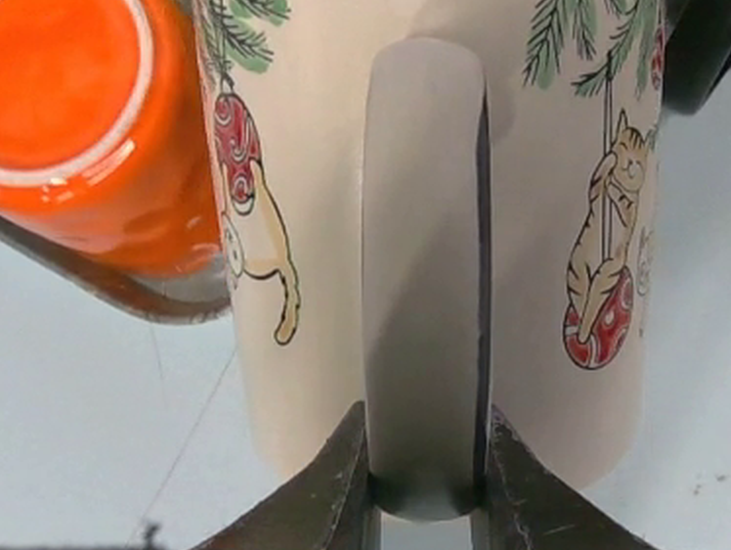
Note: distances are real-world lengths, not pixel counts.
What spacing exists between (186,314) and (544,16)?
0.198m

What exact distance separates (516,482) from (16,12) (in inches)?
8.17

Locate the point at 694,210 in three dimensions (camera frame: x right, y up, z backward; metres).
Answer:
(0.119, 0.024, -0.269)

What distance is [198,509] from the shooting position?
0.916ft

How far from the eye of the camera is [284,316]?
157mm

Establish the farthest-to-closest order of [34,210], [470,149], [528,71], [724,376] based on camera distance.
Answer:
1. [724,376]
2. [34,210]
3. [528,71]
4. [470,149]

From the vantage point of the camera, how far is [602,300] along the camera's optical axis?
152 millimetres

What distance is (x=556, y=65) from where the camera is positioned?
0.131 m

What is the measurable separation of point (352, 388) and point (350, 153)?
0.046 m

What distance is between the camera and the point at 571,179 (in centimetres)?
13.8

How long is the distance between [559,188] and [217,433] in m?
0.187

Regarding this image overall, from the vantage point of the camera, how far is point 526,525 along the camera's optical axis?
0.279 feet

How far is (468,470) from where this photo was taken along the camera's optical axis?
0.367 ft

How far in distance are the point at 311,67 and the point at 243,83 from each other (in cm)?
1.8

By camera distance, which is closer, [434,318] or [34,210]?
[434,318]

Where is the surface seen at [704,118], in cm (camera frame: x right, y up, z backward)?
(12.5, 5.8, -27.7)

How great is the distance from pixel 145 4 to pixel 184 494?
16.5 cm

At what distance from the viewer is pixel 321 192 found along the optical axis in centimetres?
14.2

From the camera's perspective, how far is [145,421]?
0.954 ft

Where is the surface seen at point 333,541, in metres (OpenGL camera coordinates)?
(-0.004, -0.029, -0.083)

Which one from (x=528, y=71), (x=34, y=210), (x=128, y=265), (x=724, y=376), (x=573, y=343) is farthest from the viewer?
(x=128, y=265)

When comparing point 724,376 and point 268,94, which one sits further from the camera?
point 724,376
